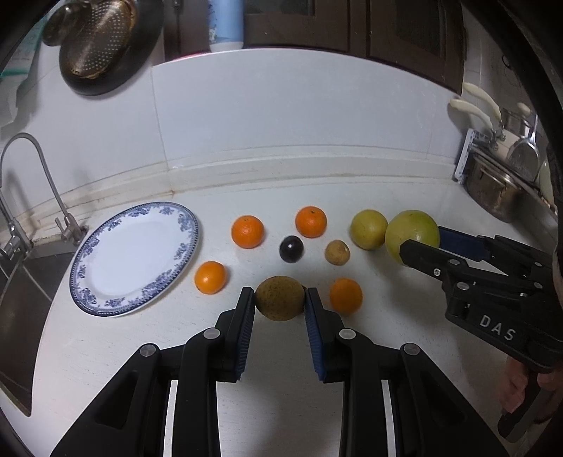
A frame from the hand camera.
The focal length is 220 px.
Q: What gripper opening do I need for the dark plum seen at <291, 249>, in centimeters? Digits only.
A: 2.8
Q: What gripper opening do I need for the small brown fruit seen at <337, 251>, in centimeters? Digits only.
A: 2.8
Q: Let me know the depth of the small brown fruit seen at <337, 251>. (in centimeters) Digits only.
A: 23.1
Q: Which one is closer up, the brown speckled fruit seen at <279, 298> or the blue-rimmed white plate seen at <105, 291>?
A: brown speckled fruit
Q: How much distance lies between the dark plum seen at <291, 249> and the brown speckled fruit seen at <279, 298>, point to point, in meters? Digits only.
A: 0.132
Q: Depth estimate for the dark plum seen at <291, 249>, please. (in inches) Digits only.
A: 9.3
